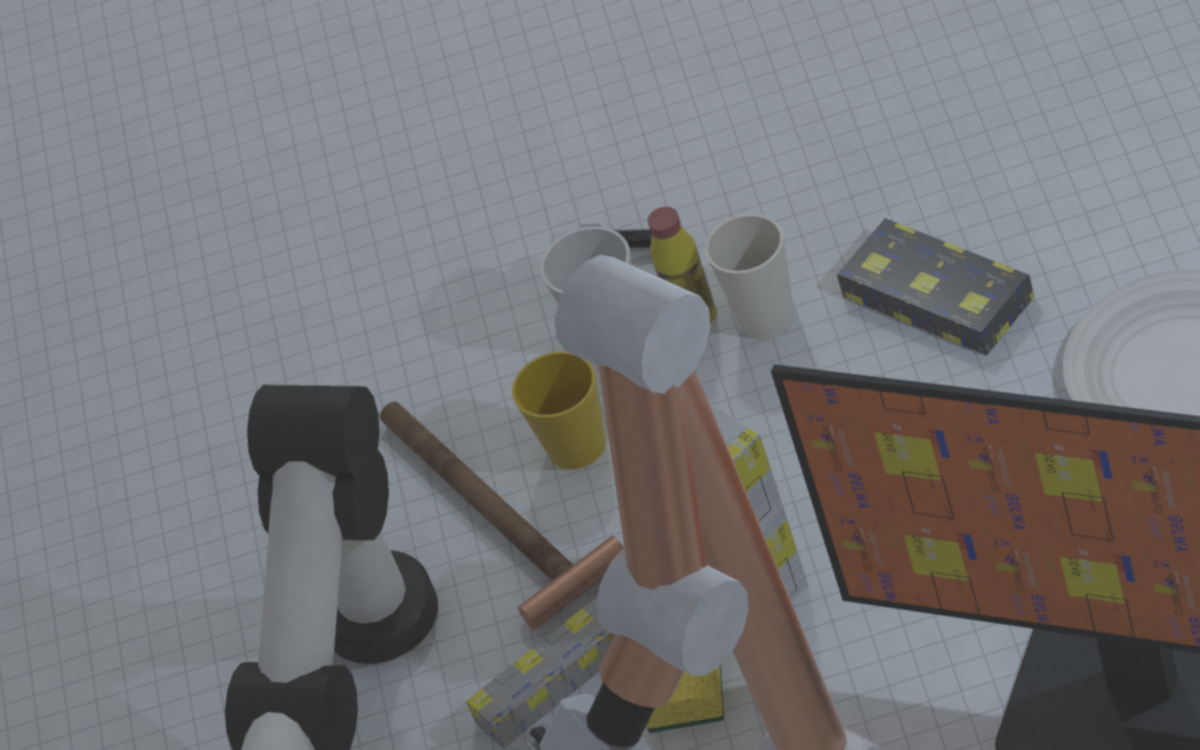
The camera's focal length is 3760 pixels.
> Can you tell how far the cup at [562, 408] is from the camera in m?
roughly 3.58 metres
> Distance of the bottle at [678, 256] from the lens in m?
roughly 3.56 metres
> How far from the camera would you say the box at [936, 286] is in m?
roughly 3.55 metres
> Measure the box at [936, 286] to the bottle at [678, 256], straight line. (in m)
roughly 0.25 metres
